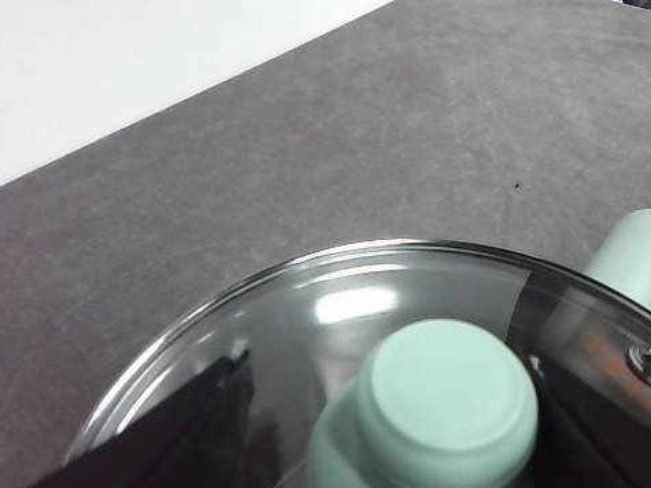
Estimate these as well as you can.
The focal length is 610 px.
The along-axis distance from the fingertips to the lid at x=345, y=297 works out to 54 mm.
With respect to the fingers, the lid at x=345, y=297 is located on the left.
